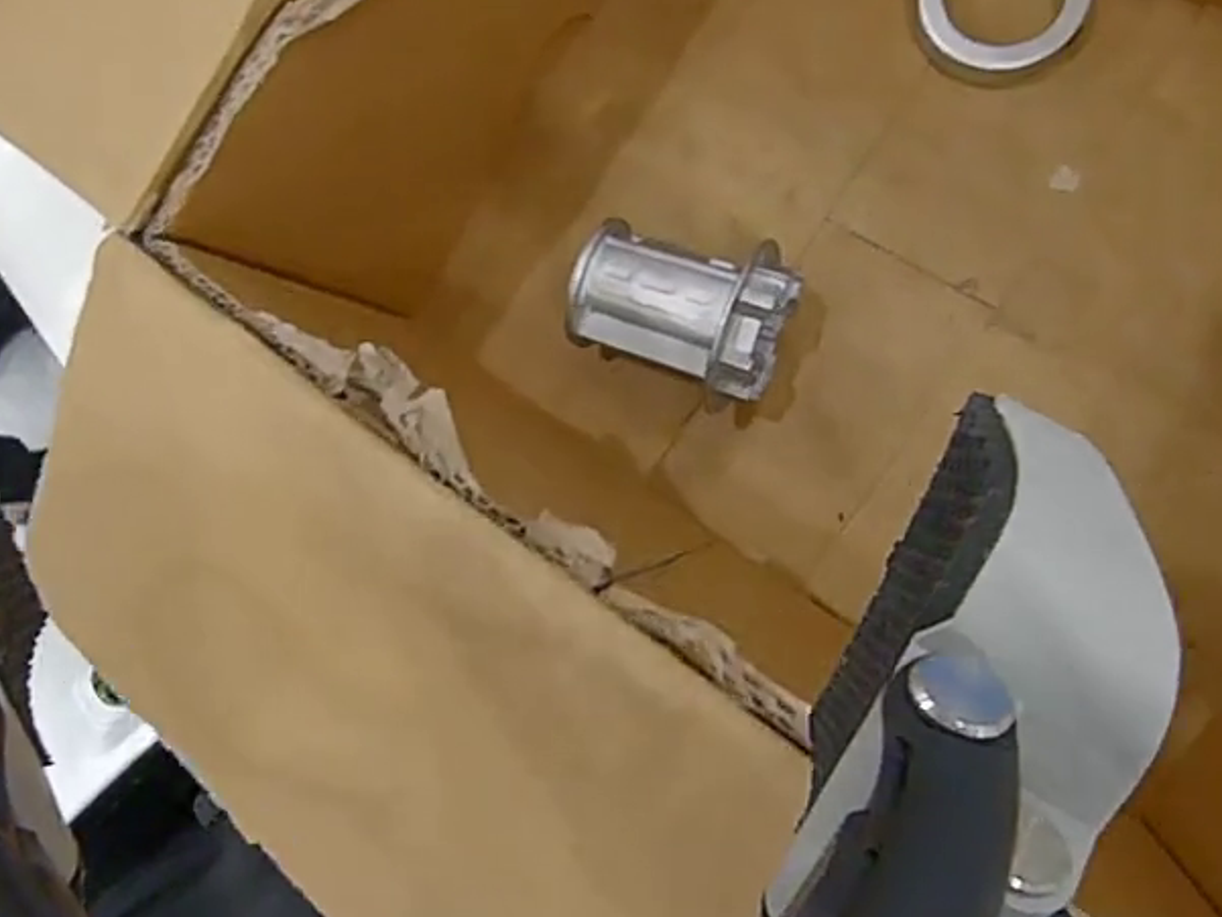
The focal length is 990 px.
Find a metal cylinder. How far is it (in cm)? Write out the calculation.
Location: (643, 297)
Opposite edges: (579, 261), (779, 330)
Apparent span = sqrt((779 - 579)**2 + (330 - 261)**2) = 212 px
Real span ~ 6.7 cm
Distance = focal length * real span / apparent span = 990 * 6.7 / 212 = 31.3 cm
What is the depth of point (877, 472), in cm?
32.0
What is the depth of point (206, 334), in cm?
24.7
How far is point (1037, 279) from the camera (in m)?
0.303
